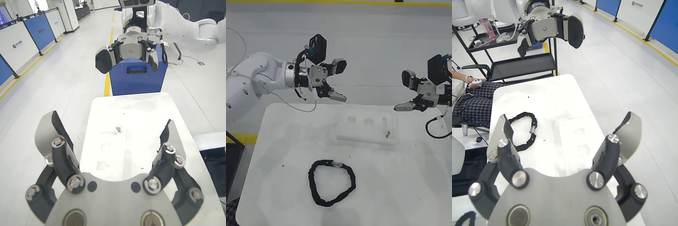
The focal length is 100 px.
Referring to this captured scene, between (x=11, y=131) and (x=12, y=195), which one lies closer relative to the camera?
(x=12, y=195)

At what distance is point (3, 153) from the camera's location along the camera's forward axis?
1.288 meters

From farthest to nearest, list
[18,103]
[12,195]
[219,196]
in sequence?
[18,103]
[12,195]
[219,196]

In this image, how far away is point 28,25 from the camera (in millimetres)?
3049

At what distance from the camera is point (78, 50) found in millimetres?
3393

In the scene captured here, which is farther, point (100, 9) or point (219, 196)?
point (100, 9)

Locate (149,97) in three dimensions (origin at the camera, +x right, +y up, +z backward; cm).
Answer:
(27.6, 11.9, -77.2)

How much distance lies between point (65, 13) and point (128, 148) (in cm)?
680.2

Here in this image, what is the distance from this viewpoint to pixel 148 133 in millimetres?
581

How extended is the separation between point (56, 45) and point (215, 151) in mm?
5552

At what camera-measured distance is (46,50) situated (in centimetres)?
390.9

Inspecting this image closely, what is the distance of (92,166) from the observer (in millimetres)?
468

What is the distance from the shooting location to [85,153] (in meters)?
0.510

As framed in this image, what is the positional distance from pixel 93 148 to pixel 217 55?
3.583m

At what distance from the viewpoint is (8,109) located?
1.881 m

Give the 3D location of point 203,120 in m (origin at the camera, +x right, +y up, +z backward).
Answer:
(1.181, -0.095, -1.273)

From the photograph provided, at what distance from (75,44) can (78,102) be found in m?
3.334

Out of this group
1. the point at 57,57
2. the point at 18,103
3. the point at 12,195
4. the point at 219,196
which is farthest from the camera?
the point at 57,57

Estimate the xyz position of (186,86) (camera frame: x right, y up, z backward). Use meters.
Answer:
(1.266, 0.454, -1.717)

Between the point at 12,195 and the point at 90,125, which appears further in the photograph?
the point at 12,195

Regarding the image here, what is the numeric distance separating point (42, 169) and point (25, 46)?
3.781 m

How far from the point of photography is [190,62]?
219.4cm

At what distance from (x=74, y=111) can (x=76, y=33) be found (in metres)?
5.349
